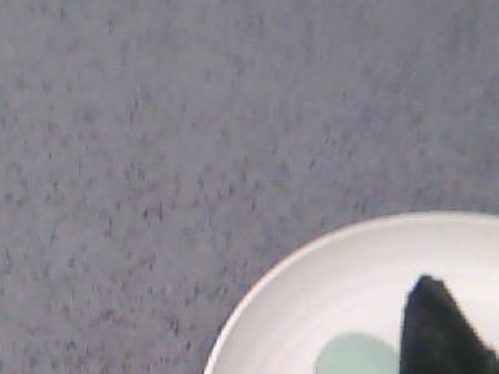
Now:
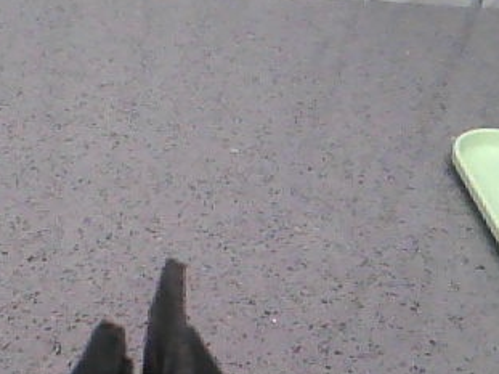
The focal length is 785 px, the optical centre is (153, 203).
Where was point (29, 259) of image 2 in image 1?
[148, 214]
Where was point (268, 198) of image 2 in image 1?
[416, 146]
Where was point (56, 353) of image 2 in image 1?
[178, 331]
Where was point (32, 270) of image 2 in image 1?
[152, 228]
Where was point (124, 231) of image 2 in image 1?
[251, 184]
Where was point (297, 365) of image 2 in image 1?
hidden
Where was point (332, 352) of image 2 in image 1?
hidden
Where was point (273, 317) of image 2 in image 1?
hidden
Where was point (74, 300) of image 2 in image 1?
[197, 267]
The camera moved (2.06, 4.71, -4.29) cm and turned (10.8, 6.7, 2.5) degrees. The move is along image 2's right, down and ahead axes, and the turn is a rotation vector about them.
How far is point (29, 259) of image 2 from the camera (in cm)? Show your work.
In image 1: (148, 214)
Lens distortion: small
With the camera's turn undone = (148, 214) rotated by (-10.8, -6.7, -2.5) degrees = (58, 367)
Shift in y = 367 - 259 = 108 px
Pixels from centre = 367 - 203 = 164 px
Depth = (focal length × move down - pixels from centre × move ahead) / shift = (785 × 4.71 - 164 × (-4.29)) / 108 = (3697.35 - (-703.56)) / 108 = 4400.91 / 108 = 40.7 cm
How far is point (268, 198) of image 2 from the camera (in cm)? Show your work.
In image 1: (416, 146)
Lens distortion: small
With the camera's turn undone = (416, 146) rotated by (-10.8, -6.7, -2.5) degrees = (318, 285)
Shift in y = 285 - 198 = 87 px
Pixels from centre = 285 - 203 = 82 px
Depth = (focal length × move down - pixels from centre × move ahead) / shift = (785 × 4.71 - 82 × (-4.29)) / 87 = (3697.35 - (-351.78)) / 87 = 4049.13 / 87 = 46.5 cm
